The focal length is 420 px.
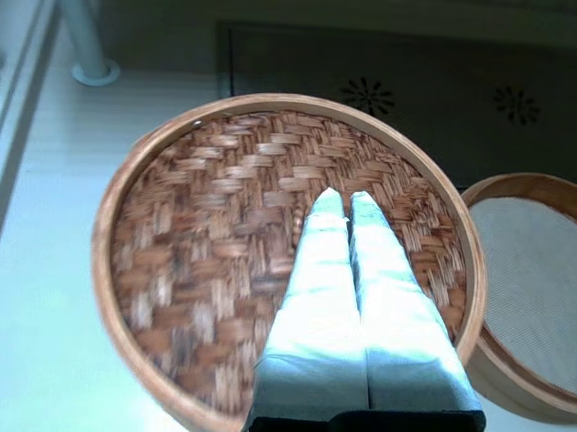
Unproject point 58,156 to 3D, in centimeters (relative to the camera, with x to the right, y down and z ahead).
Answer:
(-26.4, -6.8, 49.5)

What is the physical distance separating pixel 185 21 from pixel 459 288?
22.45 inches

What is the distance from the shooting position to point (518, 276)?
45.6cm

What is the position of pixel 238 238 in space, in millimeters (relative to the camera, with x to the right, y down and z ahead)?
(-35, 16, 295)

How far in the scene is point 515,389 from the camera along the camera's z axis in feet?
1.168

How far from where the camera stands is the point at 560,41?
0.738 metres

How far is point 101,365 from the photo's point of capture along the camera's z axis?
1.250 feet

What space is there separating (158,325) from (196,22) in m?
0.539

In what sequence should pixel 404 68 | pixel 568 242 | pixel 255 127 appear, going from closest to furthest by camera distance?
pixel 255 127 → pixel 568 242 → pixel 404 68

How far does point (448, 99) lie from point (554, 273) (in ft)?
1.031

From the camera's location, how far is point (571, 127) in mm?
650

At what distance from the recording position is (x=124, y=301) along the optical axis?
0.263 metres

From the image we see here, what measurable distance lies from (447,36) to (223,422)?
28.14 inches

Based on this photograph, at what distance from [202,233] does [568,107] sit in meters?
0.674

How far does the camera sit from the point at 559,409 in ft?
1.141

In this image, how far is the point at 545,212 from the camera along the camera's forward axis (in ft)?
1.638

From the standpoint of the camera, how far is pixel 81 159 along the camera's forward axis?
49.7 cm

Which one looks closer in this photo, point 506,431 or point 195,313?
point 195,313

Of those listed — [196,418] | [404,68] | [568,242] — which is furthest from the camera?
[404,68]

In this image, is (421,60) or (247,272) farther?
(421,60)

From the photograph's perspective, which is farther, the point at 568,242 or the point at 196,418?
the point at 568,242

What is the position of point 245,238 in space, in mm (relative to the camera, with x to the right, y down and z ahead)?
(-30, 16, 295)

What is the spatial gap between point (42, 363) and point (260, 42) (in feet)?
1.686
